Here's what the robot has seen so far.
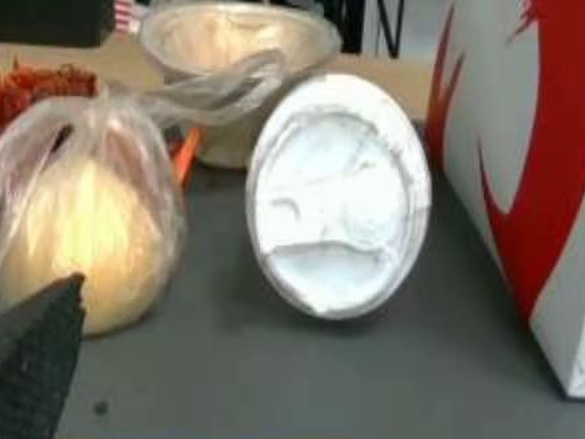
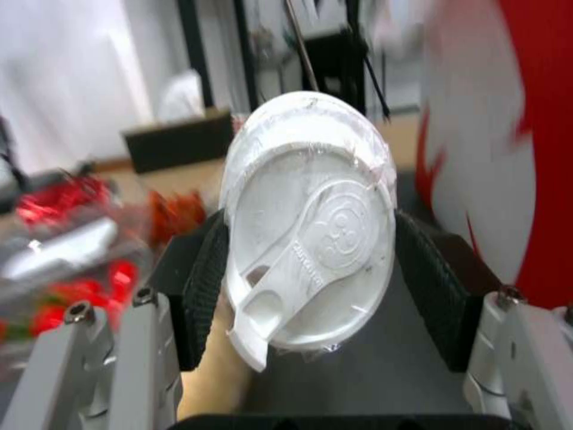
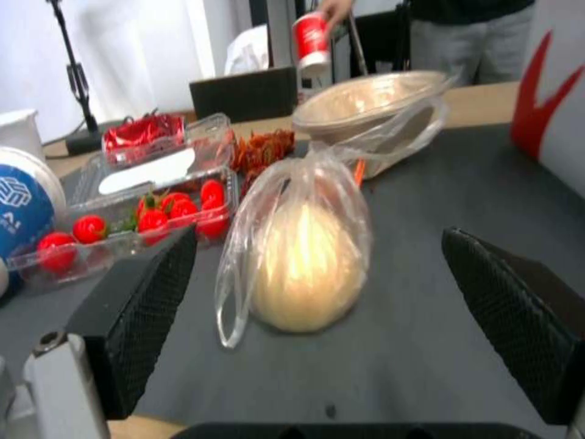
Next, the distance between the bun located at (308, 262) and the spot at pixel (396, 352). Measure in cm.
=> 6.4 cm
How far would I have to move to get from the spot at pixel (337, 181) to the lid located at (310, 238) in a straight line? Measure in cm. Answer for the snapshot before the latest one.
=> 2.0 cm
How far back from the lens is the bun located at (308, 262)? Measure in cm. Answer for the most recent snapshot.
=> 18.0 cm
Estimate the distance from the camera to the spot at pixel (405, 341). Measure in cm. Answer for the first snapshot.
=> 31.8 cm
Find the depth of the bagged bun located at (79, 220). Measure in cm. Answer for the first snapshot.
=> 29.2 cm
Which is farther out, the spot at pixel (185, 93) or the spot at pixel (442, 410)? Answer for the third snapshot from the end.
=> the spot at pixel (185, 93)
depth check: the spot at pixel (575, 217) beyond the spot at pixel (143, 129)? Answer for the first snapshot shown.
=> no
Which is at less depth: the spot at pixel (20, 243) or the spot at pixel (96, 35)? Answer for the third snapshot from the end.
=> the spot at pixel (20, 243)
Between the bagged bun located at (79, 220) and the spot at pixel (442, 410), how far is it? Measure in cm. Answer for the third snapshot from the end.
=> 17.3 cm
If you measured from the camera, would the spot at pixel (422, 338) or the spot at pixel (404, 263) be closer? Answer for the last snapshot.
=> the spot at pixel (422, 338)
